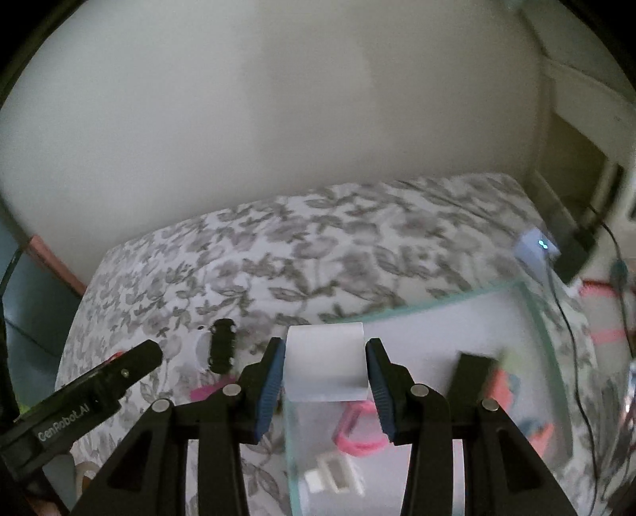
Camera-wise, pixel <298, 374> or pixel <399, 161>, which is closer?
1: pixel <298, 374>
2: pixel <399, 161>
1
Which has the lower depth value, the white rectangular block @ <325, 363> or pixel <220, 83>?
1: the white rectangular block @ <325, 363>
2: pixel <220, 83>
1
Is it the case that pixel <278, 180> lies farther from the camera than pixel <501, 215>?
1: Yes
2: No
1
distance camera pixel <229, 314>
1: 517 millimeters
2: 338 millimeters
2
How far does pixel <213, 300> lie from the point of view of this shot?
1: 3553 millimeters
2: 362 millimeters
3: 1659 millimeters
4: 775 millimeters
2
